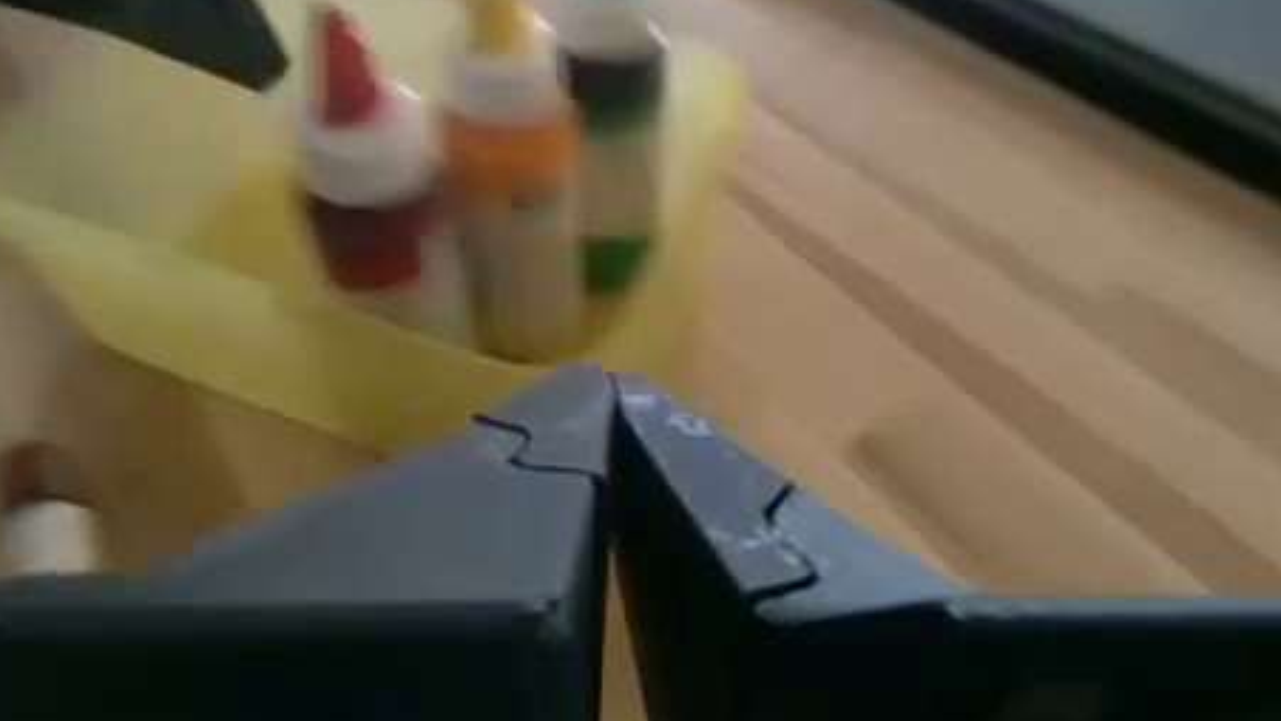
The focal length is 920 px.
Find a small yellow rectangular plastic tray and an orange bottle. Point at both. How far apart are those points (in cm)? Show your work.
Small yellow rectangular plastic tray: at (134, 166), depth ~ 34.3 cm
Orange bottle: at (507, 117), depth ~ 20.9 cm
Gap in the image plane ~ 14.3 cm
Depth gap = 34.3 - 20.9 = 13.4 cm
Distance = sqrt(gap in the image plane**2 + depth gap**2) = sqrt(14.3**2 + 13.4**2) = 19.6 cm
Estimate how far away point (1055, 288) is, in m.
0.273
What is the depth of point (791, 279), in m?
0.282
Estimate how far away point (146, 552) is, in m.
0.229
